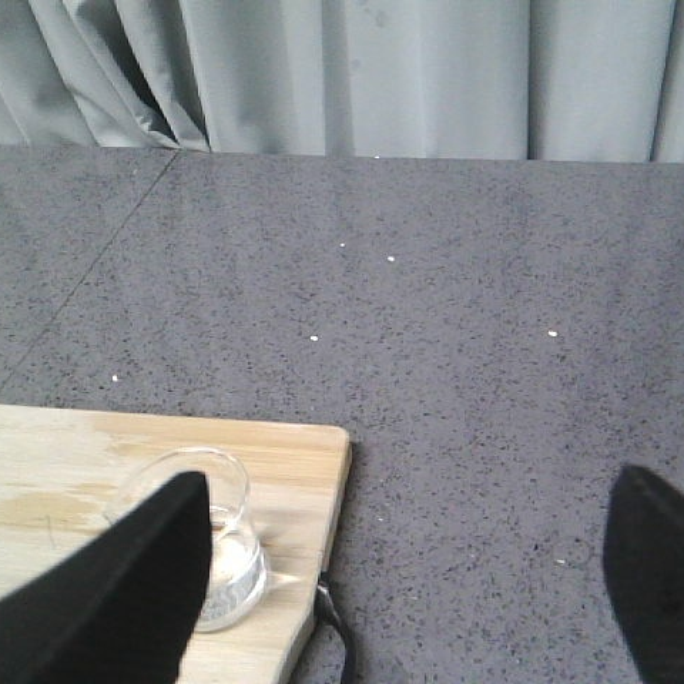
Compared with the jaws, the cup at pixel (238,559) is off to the left.
